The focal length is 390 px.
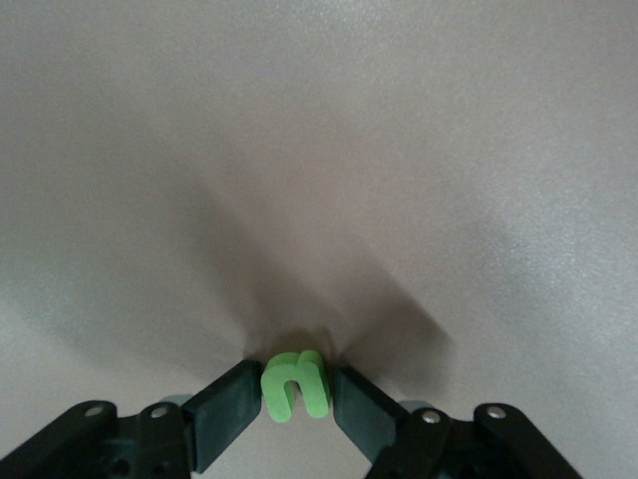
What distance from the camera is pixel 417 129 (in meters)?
0.119

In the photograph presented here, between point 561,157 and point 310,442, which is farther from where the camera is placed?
point 310,442

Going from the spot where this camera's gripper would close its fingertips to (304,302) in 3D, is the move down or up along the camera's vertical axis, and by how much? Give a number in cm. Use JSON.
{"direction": "up", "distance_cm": 4.1}

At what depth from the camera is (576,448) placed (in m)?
0.140

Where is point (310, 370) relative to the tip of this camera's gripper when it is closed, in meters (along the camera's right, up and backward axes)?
(0.006, 0.019, 0.032)

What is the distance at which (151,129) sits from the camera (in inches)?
5.08

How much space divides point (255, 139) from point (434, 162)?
0.058 metres

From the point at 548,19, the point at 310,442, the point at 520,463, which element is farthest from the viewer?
the point at 310,442

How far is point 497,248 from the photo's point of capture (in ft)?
0.410

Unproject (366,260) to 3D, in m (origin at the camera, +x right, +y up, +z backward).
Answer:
(0.015, -0.006, -0.131)

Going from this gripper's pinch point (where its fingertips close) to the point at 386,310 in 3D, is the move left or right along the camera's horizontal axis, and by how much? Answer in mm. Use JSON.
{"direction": "right", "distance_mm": 33}

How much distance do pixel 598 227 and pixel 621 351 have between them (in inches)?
1.77

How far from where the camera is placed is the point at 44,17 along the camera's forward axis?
124 mm

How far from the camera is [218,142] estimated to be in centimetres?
12.7

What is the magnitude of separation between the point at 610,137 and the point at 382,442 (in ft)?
0.355

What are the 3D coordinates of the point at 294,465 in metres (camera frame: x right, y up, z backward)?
(-0.011, -0.091, -0.157)

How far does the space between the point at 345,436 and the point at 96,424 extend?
90 mm

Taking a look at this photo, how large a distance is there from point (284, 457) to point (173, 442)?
7.8 centimetres

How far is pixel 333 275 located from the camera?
13.4cm

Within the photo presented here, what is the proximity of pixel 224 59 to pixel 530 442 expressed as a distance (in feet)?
0.446

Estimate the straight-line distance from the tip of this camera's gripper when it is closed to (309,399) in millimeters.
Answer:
30

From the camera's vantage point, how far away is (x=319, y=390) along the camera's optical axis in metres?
0.134

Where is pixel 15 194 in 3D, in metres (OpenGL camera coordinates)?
(-0.113, 0.018, -0.142)

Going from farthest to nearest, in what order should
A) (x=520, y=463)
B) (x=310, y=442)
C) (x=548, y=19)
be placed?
(x=310, y=442) → (x=548, y=19) → (x=520, y=463)

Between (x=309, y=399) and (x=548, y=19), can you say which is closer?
(x=548, y=19)

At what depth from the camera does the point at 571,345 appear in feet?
0.428
